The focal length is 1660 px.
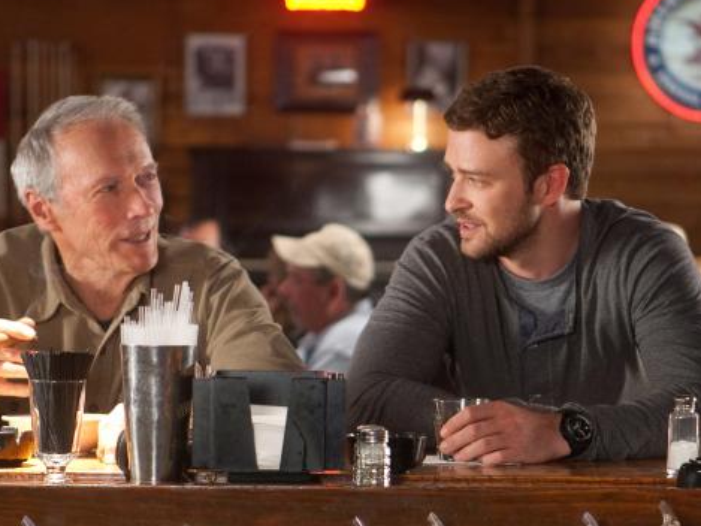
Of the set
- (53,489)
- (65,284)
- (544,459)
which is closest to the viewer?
(53,489)

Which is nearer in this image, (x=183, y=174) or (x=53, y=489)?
(x=53, y=489)

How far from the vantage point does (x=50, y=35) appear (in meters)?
10.3

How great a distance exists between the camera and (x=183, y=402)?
7.70 ft

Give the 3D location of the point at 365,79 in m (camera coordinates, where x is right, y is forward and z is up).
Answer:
(0.09, 10.08, 1.11)

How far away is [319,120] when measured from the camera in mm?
10142

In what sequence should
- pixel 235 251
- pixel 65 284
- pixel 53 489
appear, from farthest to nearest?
pixel 235 251 → pixel 65 284 → pixel 53 489

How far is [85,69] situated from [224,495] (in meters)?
8.28

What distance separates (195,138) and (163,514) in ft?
26.5

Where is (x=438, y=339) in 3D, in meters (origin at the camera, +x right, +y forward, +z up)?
(0.18, 3.31, -0.15)

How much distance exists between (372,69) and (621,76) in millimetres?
1507

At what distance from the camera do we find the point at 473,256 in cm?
337

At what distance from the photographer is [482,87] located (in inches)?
134

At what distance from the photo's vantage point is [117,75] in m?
10.2

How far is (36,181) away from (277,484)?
4.16 feet

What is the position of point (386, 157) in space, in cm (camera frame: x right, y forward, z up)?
(20, 935, 59)

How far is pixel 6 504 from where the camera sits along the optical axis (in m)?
2.27

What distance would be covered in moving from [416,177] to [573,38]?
1491 millimetres

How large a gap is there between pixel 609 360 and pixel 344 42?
23.0ft

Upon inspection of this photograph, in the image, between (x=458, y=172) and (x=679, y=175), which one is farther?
(x=679, y=175)

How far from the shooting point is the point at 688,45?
9.54 meters

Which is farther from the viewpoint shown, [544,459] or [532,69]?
[532,69]

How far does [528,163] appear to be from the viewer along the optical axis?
3.36 metres
